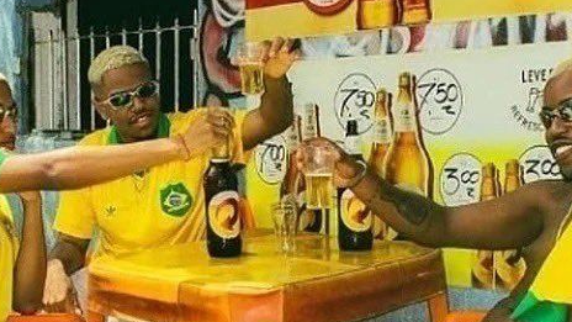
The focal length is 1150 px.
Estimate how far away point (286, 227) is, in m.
4.156
